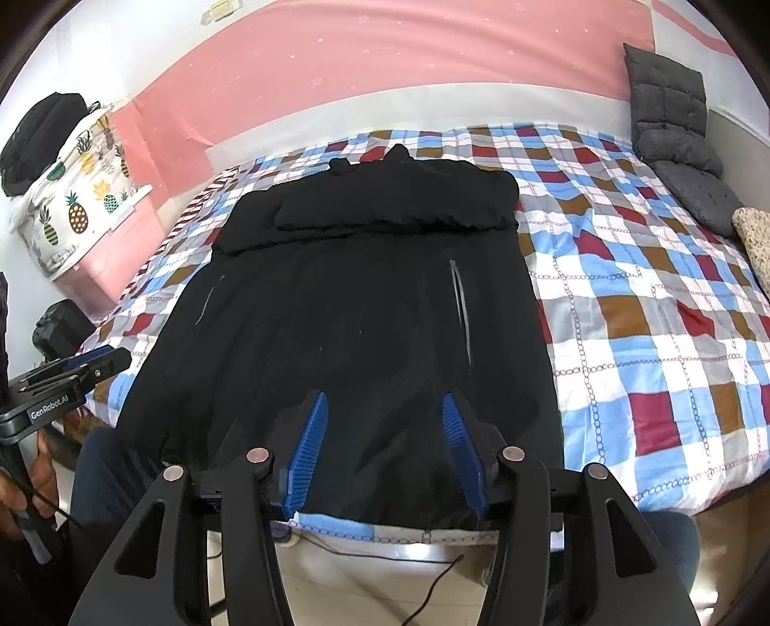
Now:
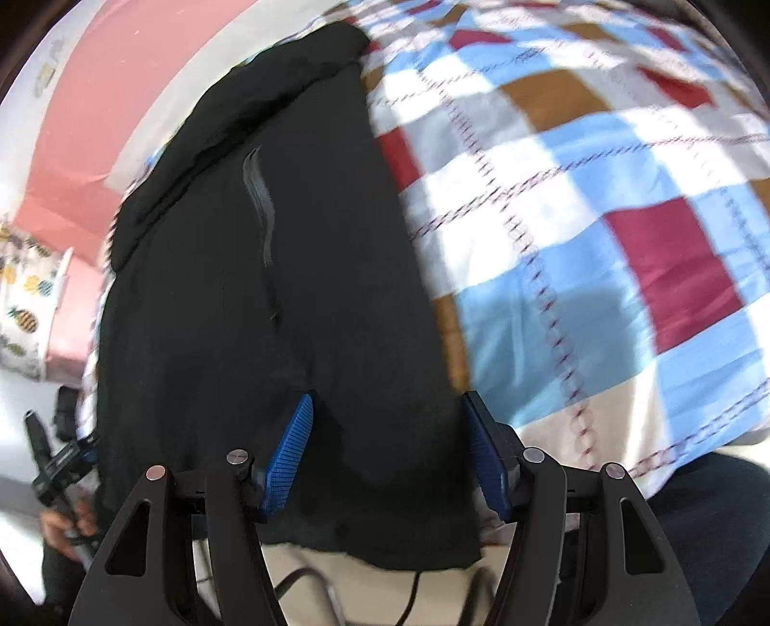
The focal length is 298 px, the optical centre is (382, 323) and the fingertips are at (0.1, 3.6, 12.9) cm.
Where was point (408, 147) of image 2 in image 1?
[546, 318]
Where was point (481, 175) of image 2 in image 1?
[580, 354]
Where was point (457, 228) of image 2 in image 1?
[565, 380]
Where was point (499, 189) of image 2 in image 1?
[586, 366]
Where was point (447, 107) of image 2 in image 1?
[569, 301]
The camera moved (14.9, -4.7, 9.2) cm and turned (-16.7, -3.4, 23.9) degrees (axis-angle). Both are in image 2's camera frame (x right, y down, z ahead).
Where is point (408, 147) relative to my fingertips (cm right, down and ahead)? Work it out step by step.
Match in image 1: (546, 318)
Lens distortion: too large to triangulate
Estimated depth ≈ 17.3 cm
Right of the camera ≈ 1.7 cm
Down from the camera ≈ -11.7 cm
From the fingertips = (right, down, depth) - fingertips = (1.7, -11.7, 17.3) - (0.1, 3.6, 12.9) = (1.6, -15.3, 4.4) cm
If I closed now, would that point be between the fingertips? no
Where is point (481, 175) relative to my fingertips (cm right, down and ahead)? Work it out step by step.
Match in image 1: (580, 354)
Lens distortion: too large to triangulate
Estimated depth ≈ 14.2 cm
Right of the camera ≈ 5.5 cm
Down from the camera ≈ -8.1 cm
From the fingertips = (right, down, depth) - fingertips = (5.5, -8.1, 14.2) - (0.1, 3.6, 12.9) = (5.4, -11.7, 1.3) cm
If I closed now, would that point be between the fingertips? no
